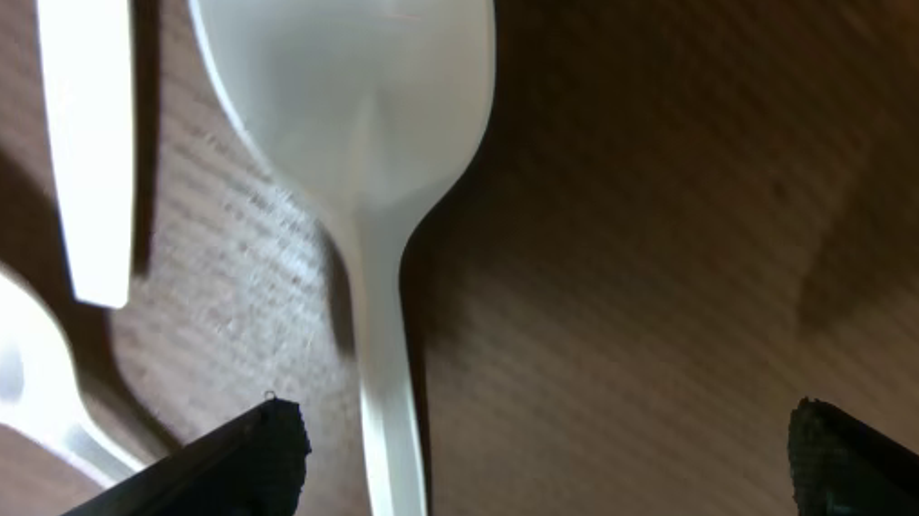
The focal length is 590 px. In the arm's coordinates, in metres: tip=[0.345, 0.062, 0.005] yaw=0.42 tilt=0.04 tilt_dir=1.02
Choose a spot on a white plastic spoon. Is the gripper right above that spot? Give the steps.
White plastic spoon: pixel (15, 363)
Where the gripper would land: (533, 369)
Error right in the image ≈ -0.089 m
Error up in the image ≈ 0.007 m
Image right, in the arm's axes = (cos(yaw), sin(yaw)) = (cos(0.42), sin(0.42)) = (0.913, 0.408)
Image up, in the arm's axes = (-sin(yaw), cos(yaw)) = (-0.408, 0.913)
Move = error right × image right + error up × image up = -0.089 × (0.913, 0.408) + 0.007 × (-0.408, 0.913) = (-0.084, -0.030) m
Goal = tip + move = (0.345, 0.062) + (-0.084, -0.030) = (0.261, 0.032) m
Distance to move = √((-0.084)² + (-0.030)²) = 0.089 m
Lined up (within 0.02 m)? 0.089 ≥ 0.02, so no
